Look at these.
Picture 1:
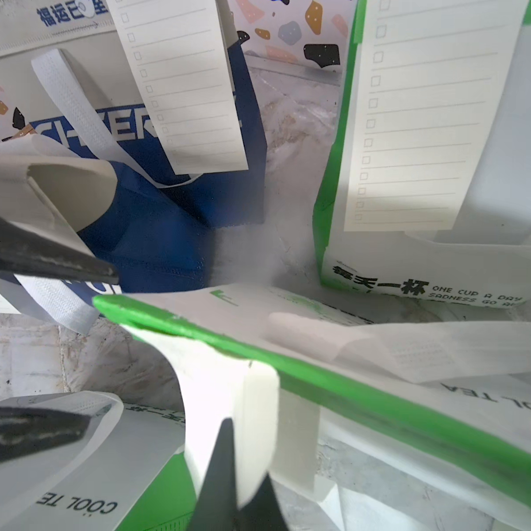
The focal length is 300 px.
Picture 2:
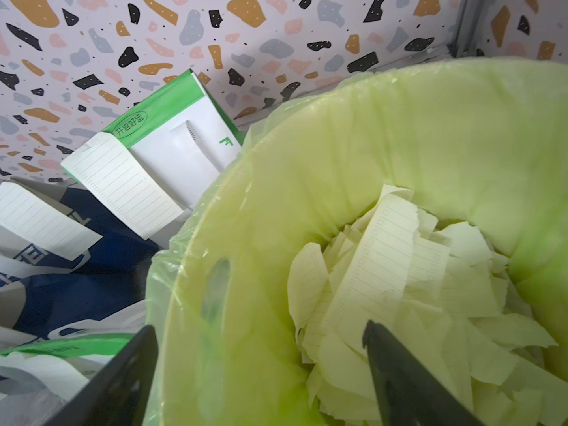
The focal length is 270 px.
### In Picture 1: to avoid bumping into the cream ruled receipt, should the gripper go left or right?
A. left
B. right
A.

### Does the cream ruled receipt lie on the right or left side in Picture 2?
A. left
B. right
A.

